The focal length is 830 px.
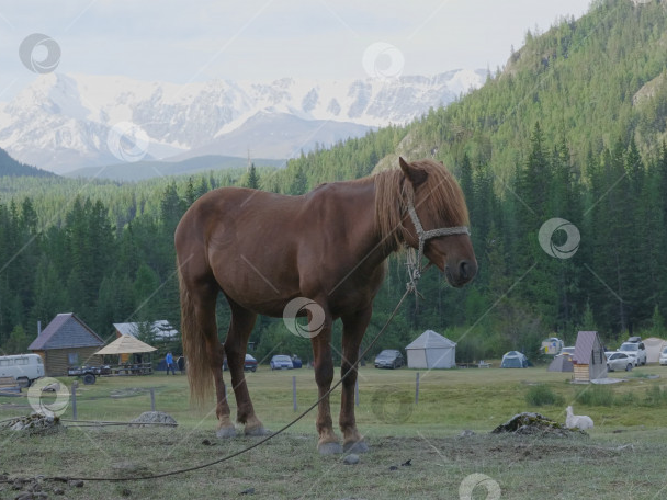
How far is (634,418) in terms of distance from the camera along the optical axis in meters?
28.7

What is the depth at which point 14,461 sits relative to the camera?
25.2 feet

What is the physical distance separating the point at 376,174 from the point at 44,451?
423 centimetres

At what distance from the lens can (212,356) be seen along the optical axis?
32.4 ft

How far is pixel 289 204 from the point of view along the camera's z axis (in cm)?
877

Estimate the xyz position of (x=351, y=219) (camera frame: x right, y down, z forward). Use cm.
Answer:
(17, -29, 796)

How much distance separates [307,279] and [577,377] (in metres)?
43.1

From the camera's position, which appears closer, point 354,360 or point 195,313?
point 354,360

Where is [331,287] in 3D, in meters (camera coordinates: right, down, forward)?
(-0.01, 0.36, 7.83)

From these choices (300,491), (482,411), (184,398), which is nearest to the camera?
(300,491)

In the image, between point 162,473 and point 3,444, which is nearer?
point 162,473

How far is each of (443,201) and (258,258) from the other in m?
2.19

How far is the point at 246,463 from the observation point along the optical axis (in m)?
7.47

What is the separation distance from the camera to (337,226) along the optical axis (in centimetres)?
799

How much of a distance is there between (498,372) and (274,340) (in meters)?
25.6

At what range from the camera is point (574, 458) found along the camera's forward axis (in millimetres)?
7261

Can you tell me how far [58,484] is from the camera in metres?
6.44

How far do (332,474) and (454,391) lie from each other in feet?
124

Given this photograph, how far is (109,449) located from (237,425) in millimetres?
2006

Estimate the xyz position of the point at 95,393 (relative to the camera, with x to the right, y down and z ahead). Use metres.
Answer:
(-13.52, 8.16, 47.70)

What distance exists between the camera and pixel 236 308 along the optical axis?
9.75 metres

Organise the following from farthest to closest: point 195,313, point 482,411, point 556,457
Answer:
point 482,411 → point 195,313 → point 556,457

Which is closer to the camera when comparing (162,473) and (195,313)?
(162,473)
